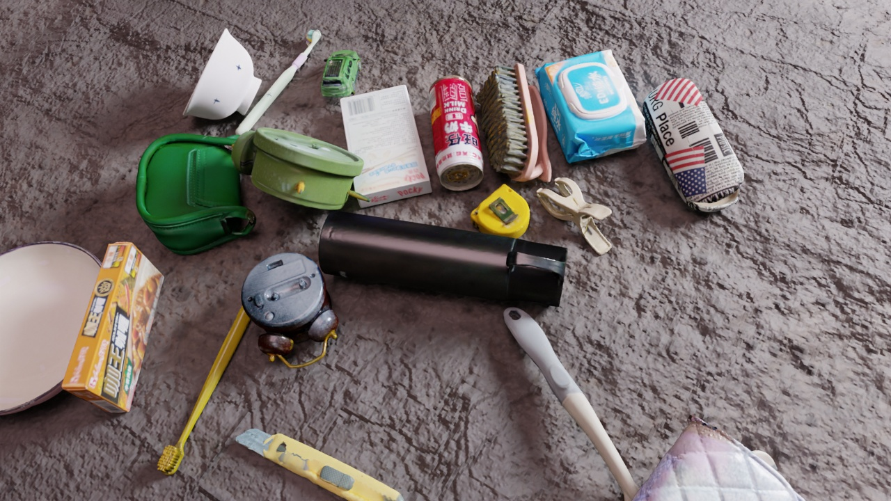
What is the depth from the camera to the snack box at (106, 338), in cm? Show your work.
Edge pixels: (140, 250), (90, 402)
Real size across the view ≈ 15.9 cm
Size in pixels = sqrt((140 - 90)^2 + (402 - 250)^2) = 160 px
Focal length ≈ 640 px
Distance = focal length * real size / size in pixels = 640 * 15.9 / 160 = 63.6 cm
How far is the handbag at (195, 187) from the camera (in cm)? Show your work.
Edge pixels: (193, 134), (193, 254)
Real size across the view ≈ 13.5 cm
Size in pixels = 254 - 134 = 120 px
Distance = focal length * real size / size in pixels = 640 * 13.5 / 120 = 72.0 cm
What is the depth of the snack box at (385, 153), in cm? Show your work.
Edge pixels: (371, 91), (395, 200)
Real size across the view ≈ 13.2 cm
Size in pixels = sqrt((395 - 371)^2 + (200 - 91)^2) = 112 px
Distance = focal length * real size / size in pixels = 640 * 13.2 / 112 = 75.4 cm
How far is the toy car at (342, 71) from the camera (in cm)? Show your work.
Edge pixels: (340, 50), (340, 97)
Real size across the view ≈ 6.0 cm
Size in pixels = 97 - 50 = 47 px
Distance = focal length * real size / size in pixels = 640 * 6.0 / 47 = 81.7 cm
